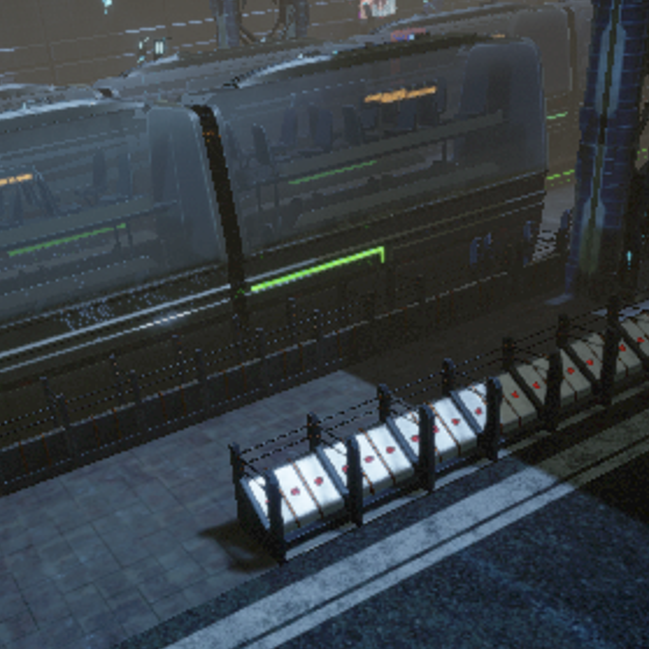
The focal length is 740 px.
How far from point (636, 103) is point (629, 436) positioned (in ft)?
21.1

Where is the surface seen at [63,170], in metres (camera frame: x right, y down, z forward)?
(-12.65, -7.24, 35.22)

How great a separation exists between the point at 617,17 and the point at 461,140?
5508 mm

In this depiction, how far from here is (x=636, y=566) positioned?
8839mm

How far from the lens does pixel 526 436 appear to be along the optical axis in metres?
11.4

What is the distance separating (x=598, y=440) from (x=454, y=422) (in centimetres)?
211

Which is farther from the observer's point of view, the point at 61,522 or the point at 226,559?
the point at 61,522

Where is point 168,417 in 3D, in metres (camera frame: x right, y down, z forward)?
(-2.64, 1.59, 12.06)

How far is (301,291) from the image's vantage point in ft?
48.9

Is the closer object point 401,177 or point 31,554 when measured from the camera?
point 31,554

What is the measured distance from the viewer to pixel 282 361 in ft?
43.3

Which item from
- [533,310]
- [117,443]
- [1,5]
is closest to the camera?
[117,443]

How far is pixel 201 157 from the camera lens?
13119 mm

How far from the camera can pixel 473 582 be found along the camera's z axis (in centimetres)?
863

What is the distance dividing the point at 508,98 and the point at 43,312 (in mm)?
11796

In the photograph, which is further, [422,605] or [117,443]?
[117,443]

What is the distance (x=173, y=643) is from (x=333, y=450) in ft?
11.3

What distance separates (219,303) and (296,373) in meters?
1.95

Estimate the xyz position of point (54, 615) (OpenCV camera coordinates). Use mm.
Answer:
(-3235, 3491, 8192)

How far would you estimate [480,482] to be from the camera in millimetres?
10491

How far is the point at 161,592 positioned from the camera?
336 inches

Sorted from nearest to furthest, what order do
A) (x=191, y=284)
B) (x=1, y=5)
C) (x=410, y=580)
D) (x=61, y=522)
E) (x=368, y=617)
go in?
1. (x=368, y=617)
2. (x=410, y=580)
3. (x=61, y=522)
4. (x=191, y=284)
5. (x=1, y=5)

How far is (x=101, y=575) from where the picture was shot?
885 cm
